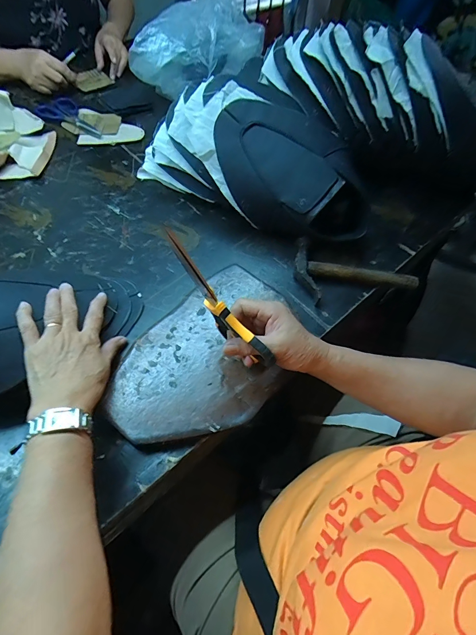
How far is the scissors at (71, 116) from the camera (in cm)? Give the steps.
Edges: (38, 105), (101, 134)
Actual size across the view ~ 14.7 cm
Size in pixels = sqrt((101 - 38)**2 + (134 - 105)**2) = 69 px
Focal length ~ 330 px
Depth = focal length * actual size / size in pixels = 330 * 14.7 / 69 = 70.3 cm
